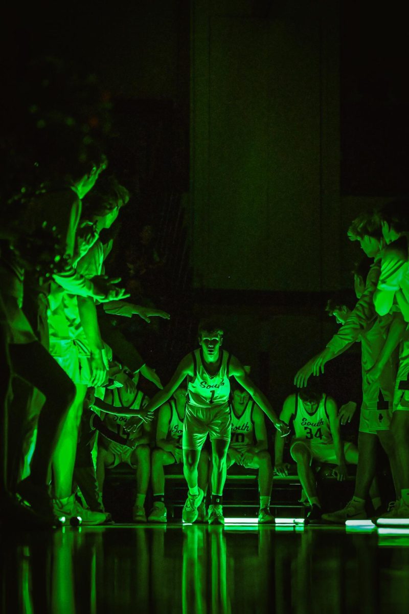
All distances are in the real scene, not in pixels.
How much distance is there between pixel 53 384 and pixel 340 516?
428 cm

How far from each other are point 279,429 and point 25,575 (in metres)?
10.1

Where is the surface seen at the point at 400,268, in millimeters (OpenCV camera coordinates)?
(1228, -242, 10834)

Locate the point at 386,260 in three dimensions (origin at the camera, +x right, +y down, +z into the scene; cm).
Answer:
(114, -29, 1086)

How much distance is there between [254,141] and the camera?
1033 inches

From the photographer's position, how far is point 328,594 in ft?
11.5

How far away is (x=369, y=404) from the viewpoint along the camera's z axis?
12.2 metres

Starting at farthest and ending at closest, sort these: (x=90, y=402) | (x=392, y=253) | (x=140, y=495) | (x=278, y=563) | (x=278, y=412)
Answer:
1. (x=278, y=412)
2. (x=140, y=495)
3. (x=90, y=402)
4. (x=392, y=253)
5. (x=278, y=563)

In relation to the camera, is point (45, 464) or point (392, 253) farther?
point (392, 253)

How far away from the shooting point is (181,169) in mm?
25561

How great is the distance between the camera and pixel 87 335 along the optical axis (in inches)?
462

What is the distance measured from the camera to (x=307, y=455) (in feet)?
52.7

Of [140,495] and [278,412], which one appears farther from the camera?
[278,412]

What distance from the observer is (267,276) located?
84.0ft

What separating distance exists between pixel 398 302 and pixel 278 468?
4.87m

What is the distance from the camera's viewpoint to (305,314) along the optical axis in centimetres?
2514

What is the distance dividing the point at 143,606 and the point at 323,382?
1937cm

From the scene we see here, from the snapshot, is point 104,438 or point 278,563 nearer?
point 278,563

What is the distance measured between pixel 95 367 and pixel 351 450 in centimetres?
531

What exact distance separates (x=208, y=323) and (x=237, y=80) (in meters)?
11.8

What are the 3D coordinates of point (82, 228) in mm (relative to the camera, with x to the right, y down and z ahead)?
(-764, -491, 10834)

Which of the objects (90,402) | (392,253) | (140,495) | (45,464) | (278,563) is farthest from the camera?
(140,495)

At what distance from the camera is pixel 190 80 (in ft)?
86.0
